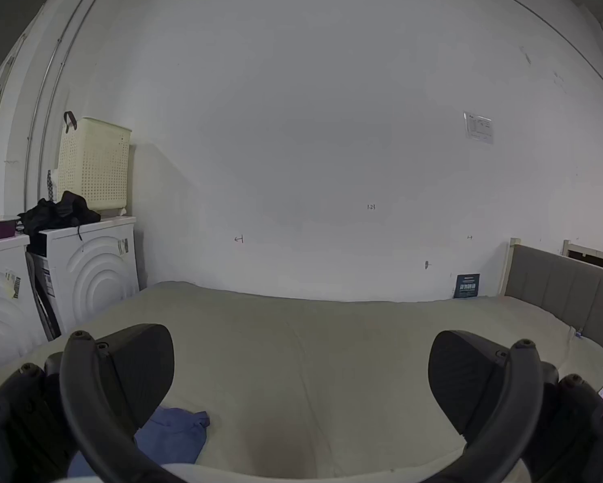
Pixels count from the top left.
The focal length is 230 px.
pixel (288,314) range from camera ... 95.3 centimetres
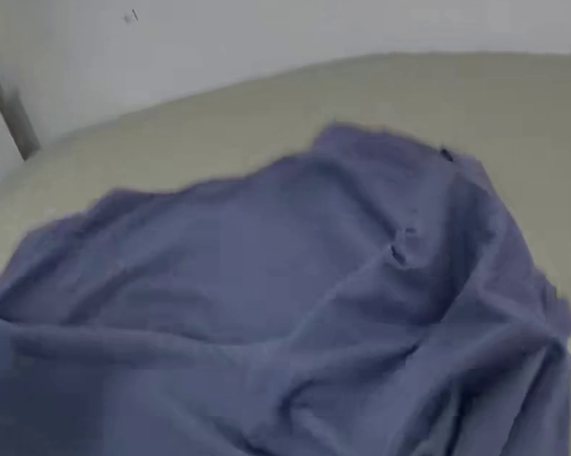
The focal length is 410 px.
pixel (169,123) range from camera ... 86.3 centimetres
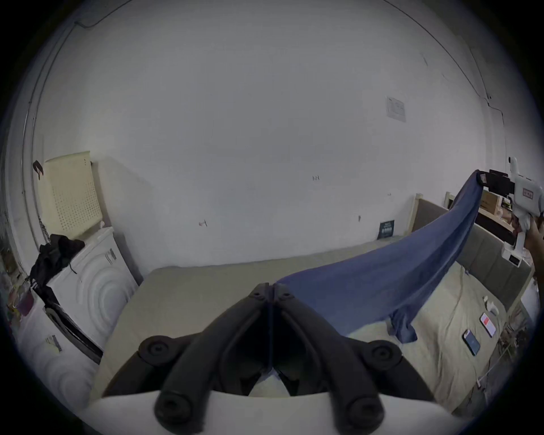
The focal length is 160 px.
pixel (163,144) range from camera ... 68.0 centimetres
